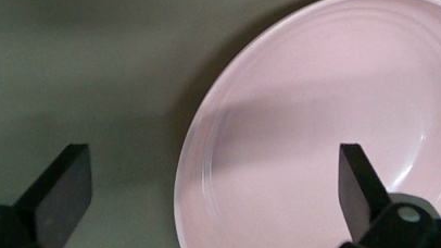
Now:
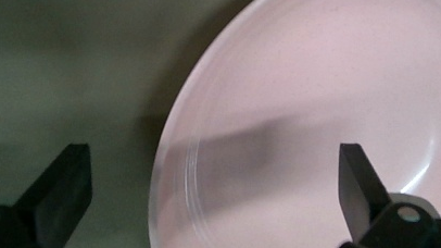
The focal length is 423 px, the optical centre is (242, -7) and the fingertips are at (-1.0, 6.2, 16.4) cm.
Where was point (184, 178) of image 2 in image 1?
[208, 141]
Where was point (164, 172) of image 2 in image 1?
[194, 136]
